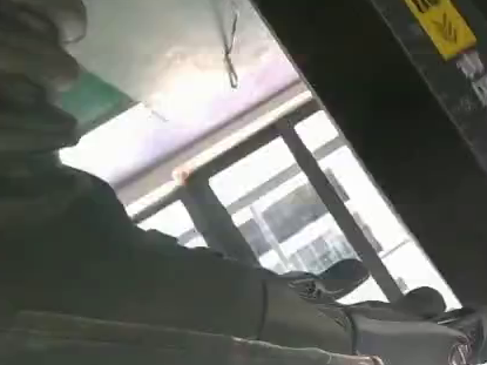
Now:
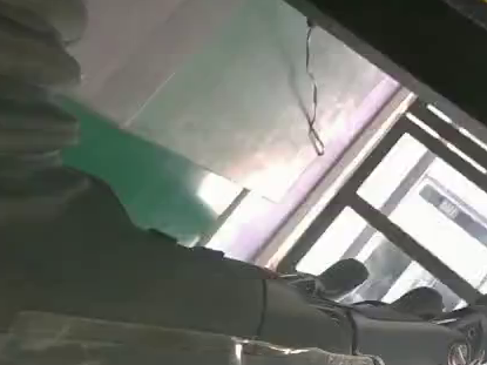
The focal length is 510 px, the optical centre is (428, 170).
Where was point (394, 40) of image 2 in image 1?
[284, 5]
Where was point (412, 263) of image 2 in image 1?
[326, 213]
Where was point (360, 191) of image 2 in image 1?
[298, 127]
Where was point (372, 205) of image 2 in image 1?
[305, 144]
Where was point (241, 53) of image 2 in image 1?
out of view
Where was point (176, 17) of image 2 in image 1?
out of view
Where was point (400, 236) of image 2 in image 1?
[323, 183]
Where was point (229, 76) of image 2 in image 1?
out of view
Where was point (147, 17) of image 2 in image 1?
out of view
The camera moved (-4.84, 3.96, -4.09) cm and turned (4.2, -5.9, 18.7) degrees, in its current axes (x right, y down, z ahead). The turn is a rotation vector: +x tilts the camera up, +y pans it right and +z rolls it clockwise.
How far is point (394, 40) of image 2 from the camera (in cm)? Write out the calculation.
Same point in image 1: (284, 5)
Lens distortion: small
Without the rotation = (284, 5) rotated by (-4.2, 5.9, -18.7) degrees = (303, 92)
Disparity in x = 303 - 394 = -91 px
Pixels from centre = 303 - 428 = -125 px
Depth = (focal length · move right - pixels from centre · move ahead) / disparity = (510 · (-4.84) - (-125) · (-4.09)) / (-91) = (-2468.4 - 511.25) / (-91) = -2979.65 / (-91) = 32.7 cm
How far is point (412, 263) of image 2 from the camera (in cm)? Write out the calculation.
Same point in image 1: (326, 213)
Lens distortion: small
Without the rotation = (326, 213) rotated by (-4.2, 5.9, -18.7) degrees = (403, 272)
Disparity in x = 403 - 412 = -9 px, too small to triangulate
Depth by eye ≈ 283.1 cm
